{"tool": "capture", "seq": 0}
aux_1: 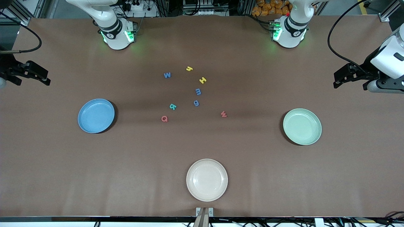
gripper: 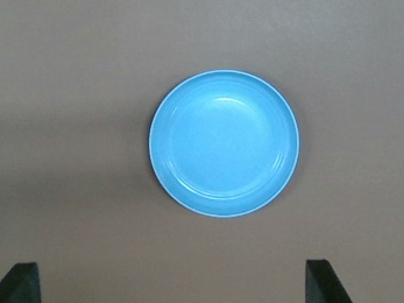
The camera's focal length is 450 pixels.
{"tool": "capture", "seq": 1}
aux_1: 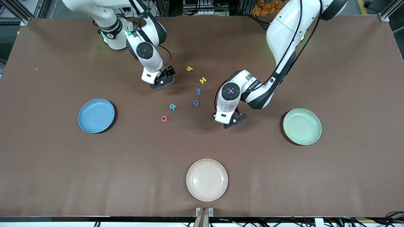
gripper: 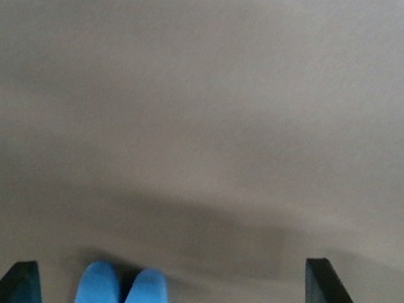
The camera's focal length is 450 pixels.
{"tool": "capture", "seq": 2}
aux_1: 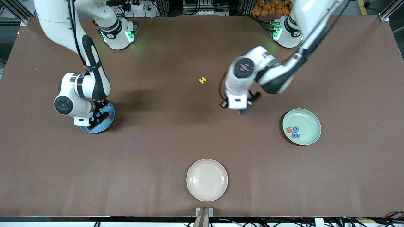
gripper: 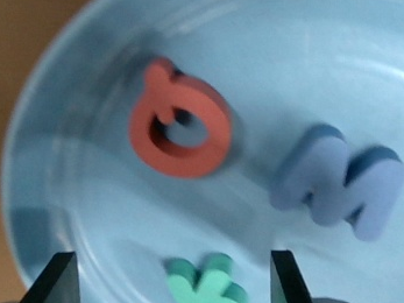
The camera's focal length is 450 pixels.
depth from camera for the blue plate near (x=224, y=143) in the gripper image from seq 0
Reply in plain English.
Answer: The depth is 61.6 cm.
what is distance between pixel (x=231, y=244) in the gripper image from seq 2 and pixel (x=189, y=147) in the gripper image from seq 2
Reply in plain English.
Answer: It's about 4.4 cm.
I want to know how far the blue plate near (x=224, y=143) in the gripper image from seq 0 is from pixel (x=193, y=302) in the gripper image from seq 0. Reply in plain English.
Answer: About 23.6 cm.
